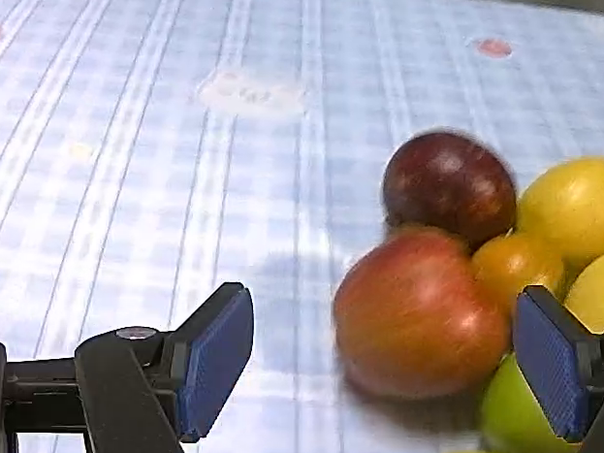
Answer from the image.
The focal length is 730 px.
Question: In the frame, is the red apple at (417, 328) to the right or to the left of the blue checked cloth at (29, 148)?
Answer: right

Question: In which direction, left or right, would the green apple at (514, 424) need to slide to be horizontally centred in this wrist-camera image?
Answer: left

Question: If the robot picked up the blue checked cloth at (29, 148) and set it down at the red apple at (417, 328), would the object move farther from the camera or closer to the camera?
Answer: closer

Question: From where the camera sits, is the green apple at (514, 424) closer or farther than the blue checked cloth at (29, 148)?
Answer: closer

Question: For moving the green apple at (514, 424) to the red apple at (417, 328), state the direction in the image: up or down.
Answer: up

Question: Is the red apple at (417, 328) less than 3.2 cm wide from edge to edge?
Answer: no

Question: If you start at the blue checked cloth at (29, 148) and move toward the red apple at (417, 328) in the picture, do you go down or up?
Answer: down

